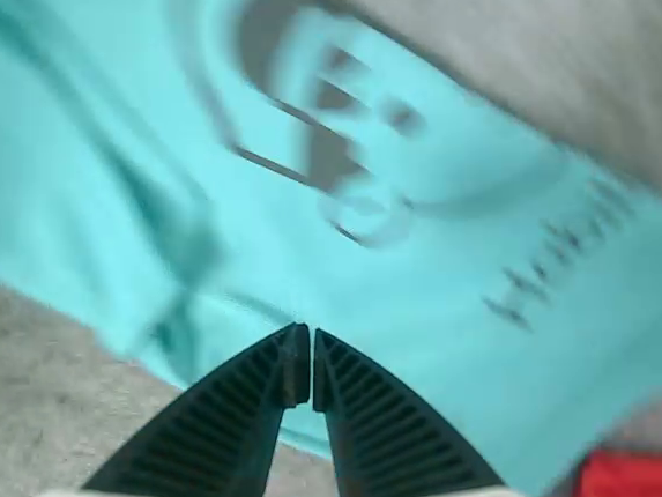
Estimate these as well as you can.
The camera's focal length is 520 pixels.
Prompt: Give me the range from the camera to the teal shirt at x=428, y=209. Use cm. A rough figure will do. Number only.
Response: 19

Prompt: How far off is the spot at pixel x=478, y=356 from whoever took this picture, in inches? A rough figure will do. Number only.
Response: 8

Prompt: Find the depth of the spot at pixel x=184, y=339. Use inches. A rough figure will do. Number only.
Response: 8

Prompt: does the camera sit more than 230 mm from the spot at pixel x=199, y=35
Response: No.

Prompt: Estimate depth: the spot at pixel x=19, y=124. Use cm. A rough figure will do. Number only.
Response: 18

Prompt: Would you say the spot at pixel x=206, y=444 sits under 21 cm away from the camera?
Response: Yes.

